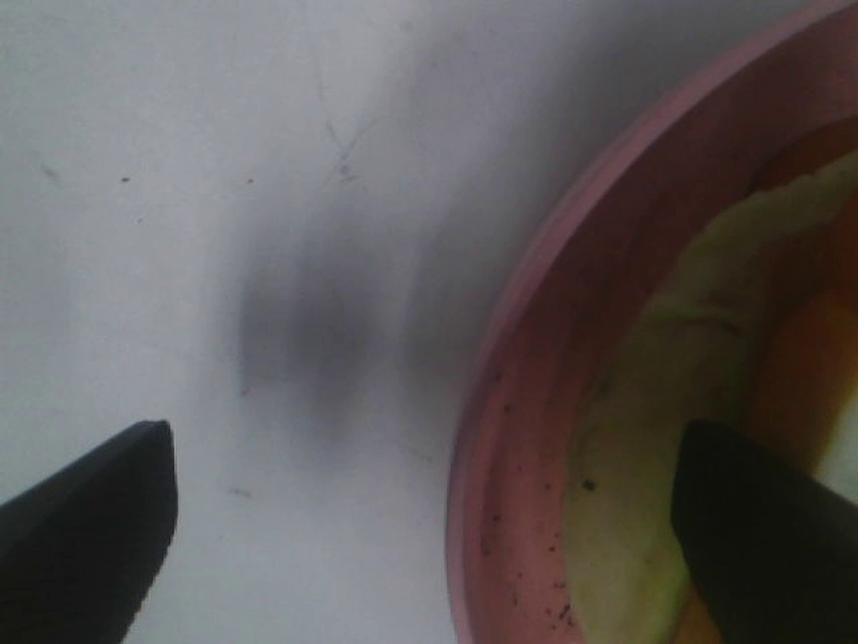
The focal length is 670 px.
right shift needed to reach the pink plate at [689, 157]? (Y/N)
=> Y
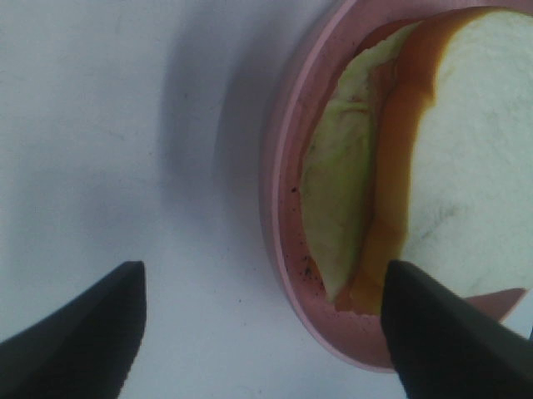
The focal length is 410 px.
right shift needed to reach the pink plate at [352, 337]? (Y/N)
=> Y
